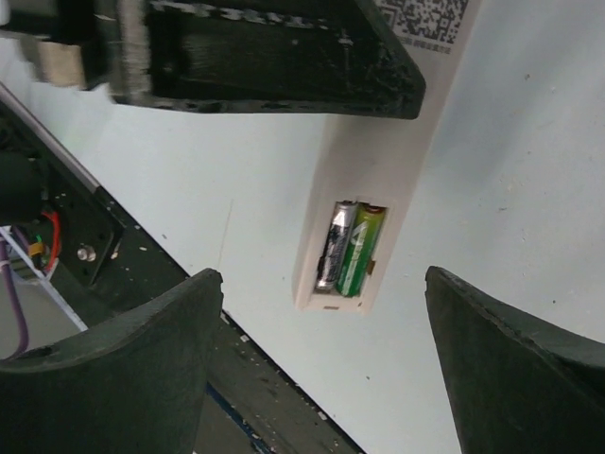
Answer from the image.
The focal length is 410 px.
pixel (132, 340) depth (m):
0.08
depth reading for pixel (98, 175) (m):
0.34
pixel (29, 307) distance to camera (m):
0.41
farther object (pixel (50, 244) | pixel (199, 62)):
pixel (50, 244)
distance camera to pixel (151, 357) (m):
0.09
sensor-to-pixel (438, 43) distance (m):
0.12
